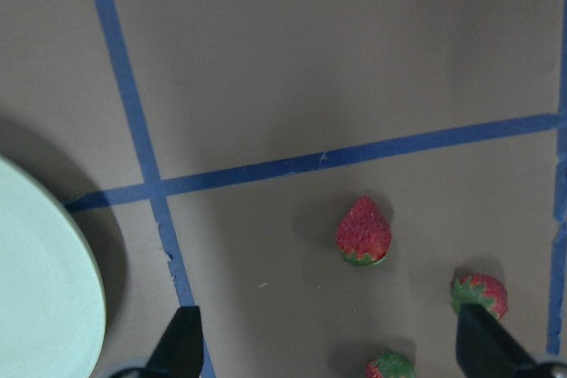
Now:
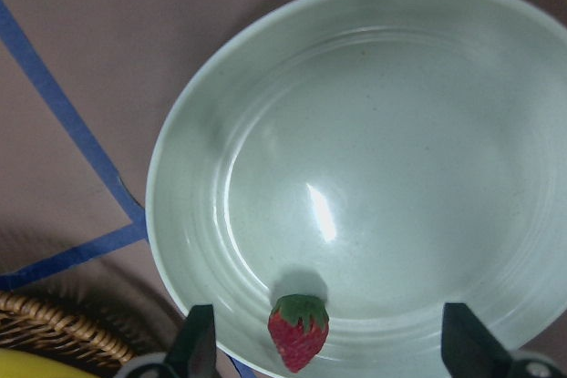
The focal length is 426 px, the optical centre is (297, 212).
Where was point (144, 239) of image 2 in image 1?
out of view
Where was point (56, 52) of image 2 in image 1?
out of view
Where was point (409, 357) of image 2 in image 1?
out of view
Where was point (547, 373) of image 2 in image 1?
on the gripper
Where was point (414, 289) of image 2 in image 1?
out of view
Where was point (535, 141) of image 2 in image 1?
[57, 244]
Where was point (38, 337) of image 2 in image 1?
out of view
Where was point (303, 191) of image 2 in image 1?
out of view
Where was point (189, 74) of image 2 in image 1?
out of view
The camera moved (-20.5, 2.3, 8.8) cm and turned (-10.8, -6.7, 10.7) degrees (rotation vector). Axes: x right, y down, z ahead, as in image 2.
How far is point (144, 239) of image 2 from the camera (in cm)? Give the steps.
In image 1: out of view, so can't triangulate
Depth by eye ≈ 21.1 cm
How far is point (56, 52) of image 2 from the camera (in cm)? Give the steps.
In image 1: out of view, so can't triangulate
Depth by eye ≈ 16.7 cm
